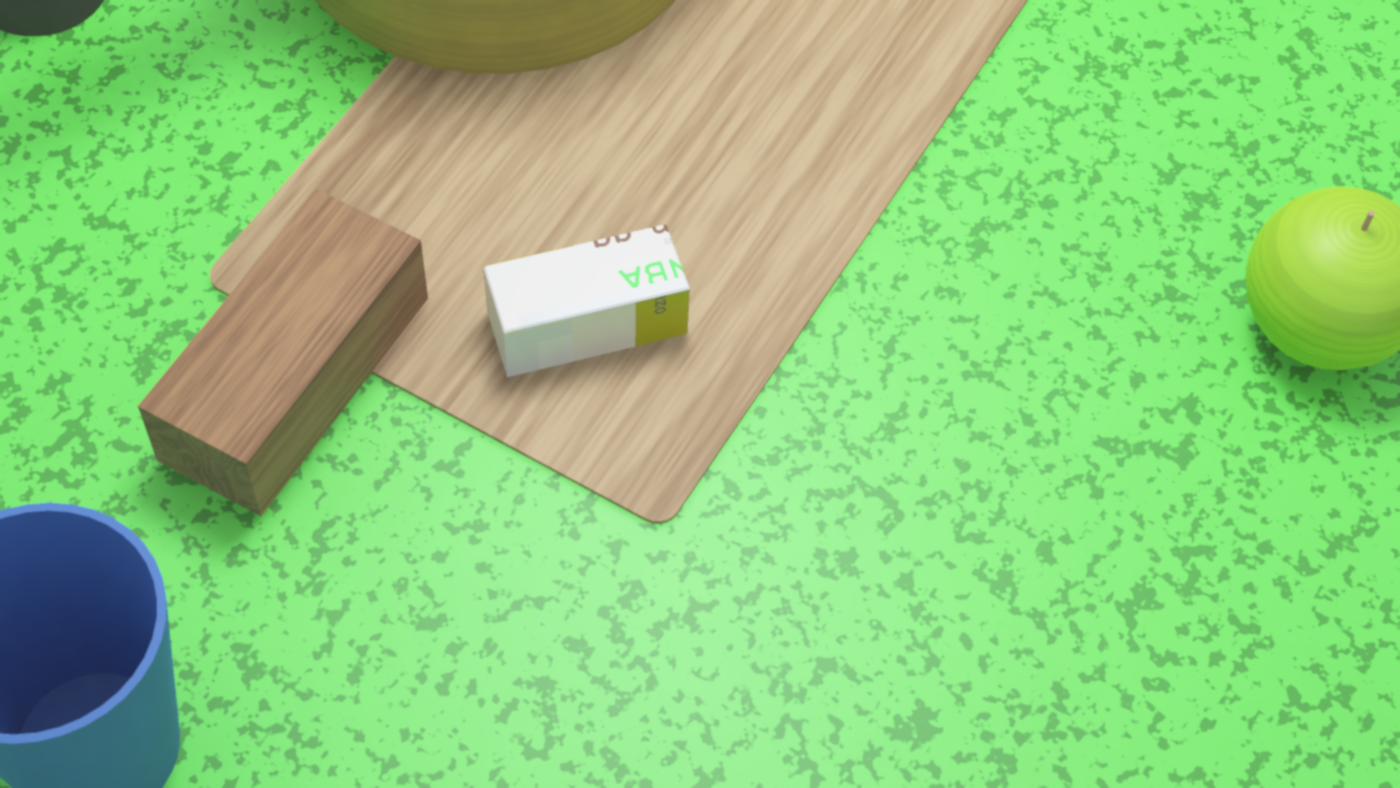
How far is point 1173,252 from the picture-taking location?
93.3 centimetres

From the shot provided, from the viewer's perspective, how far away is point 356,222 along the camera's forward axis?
0.88 metres

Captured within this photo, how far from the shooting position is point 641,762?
0.81 metres

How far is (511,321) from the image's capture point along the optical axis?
0.86 meters

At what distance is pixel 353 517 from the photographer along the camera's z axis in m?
0.85

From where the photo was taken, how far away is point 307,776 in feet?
2.62

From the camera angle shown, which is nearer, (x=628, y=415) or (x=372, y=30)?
(x=628, y=415)

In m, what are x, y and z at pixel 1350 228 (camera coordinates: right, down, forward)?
(0.251, -0.064, 0.859)

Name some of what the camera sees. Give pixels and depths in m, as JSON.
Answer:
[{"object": "block", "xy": [286, 352], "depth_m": 0.842}]

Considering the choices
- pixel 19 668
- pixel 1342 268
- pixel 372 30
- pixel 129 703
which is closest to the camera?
pixel 129 703

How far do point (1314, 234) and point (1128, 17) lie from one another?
182mm

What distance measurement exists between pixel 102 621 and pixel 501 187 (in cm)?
25.9

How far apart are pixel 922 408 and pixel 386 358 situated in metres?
0.21

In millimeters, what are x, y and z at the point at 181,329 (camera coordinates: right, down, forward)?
(-209, -26, 897)

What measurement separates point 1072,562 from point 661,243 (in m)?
0.20

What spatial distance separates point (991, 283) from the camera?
0.92 meters

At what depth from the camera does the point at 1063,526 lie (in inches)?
33.97
